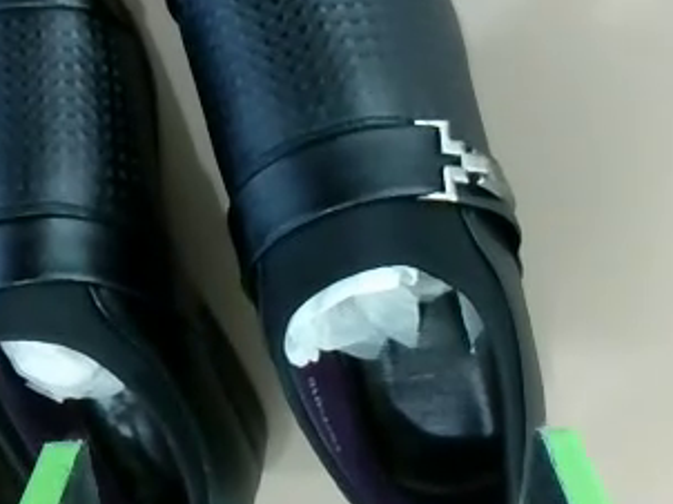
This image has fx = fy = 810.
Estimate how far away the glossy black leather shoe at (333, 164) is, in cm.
23.8
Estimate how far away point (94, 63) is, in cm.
26.0
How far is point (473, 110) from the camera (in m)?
0.242
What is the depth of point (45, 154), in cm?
24.6
